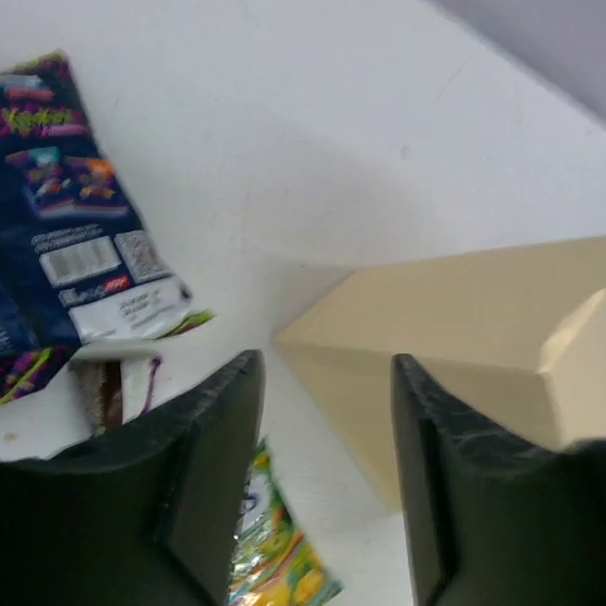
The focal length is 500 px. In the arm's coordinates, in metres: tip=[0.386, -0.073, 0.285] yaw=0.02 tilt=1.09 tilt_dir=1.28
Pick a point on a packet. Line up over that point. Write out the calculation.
Packet: pixel (278, 568)
Spot straight below the gripper: (160, 363)
Offset right in the picture: about 0.087 m
Offset up in the picture: about -0.157 m
Picture right, in the arm's axes = (cos(yaw), sin(yaw)) = (cos(0.02), sin(0.02)) = (1.000, 0.020)
Picture up, in the arm's axes = (-sin(yaw), cos(yaw)) = (-0.020, 1.000)
Move = offset right * picture right + offset up * picture up = 0.087 * (1.000, 0.020) + (-0.157) * (-0.020, 1.000) = (0.090, -0.155) m
Target = tip + move = (0.386, -0.073) + (0.090, -0.155) = (0.476, -0.228) m
Distance to move = sqrt(0.090^2 + (-0.155)^2) = 0.179 m
Already lined up (within 0.02 m)? 0.179 >= 0.02, so no
